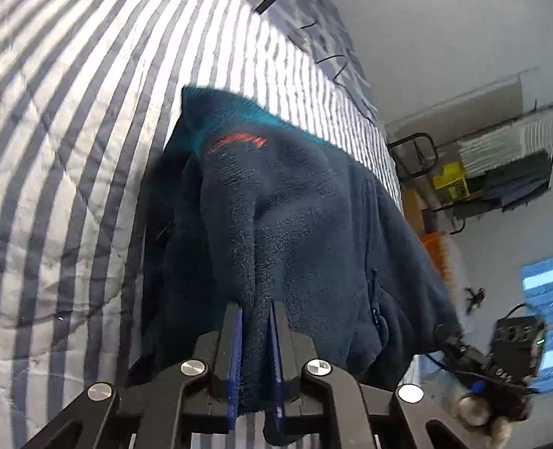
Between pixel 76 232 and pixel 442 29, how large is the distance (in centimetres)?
223.7

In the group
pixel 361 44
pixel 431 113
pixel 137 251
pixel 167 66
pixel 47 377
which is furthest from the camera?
pixel 431 113

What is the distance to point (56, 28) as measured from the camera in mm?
144

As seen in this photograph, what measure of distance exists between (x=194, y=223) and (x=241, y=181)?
3.3cm

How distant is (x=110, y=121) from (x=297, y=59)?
0.40m

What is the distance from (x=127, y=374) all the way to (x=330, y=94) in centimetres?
55.5

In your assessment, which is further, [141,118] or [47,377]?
[141,118]

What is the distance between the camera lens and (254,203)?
4.99 inches

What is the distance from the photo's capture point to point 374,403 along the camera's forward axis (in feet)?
0.21

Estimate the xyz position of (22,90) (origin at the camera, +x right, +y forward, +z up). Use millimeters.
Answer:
(-156, 121, 87)

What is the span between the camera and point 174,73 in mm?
231

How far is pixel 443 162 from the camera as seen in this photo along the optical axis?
7.713ft

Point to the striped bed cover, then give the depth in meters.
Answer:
(9, 170), 0.111 meters

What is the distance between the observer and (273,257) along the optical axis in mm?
124

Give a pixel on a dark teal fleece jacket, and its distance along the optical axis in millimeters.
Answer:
[301, 228], 141 millimeters

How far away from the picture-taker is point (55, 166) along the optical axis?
0.14m

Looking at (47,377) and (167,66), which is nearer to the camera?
(47,377)

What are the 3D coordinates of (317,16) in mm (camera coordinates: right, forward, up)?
(139, 745, 636)

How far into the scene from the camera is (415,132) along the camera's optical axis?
2504 mm
